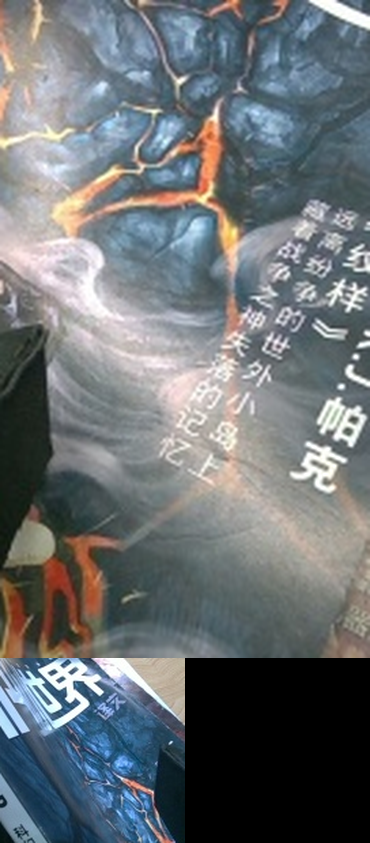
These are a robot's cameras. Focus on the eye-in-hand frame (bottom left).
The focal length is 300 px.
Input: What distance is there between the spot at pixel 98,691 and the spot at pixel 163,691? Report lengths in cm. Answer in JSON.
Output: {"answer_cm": 12.4}
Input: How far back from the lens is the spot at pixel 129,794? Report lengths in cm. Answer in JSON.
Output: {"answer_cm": 17.0}
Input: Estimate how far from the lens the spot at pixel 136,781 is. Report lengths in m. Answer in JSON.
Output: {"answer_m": 0.177}
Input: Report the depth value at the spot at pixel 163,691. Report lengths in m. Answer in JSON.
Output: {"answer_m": 0.305}
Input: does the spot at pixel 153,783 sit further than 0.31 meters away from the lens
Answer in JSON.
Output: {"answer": false}
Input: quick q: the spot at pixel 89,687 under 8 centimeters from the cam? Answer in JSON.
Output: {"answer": false}
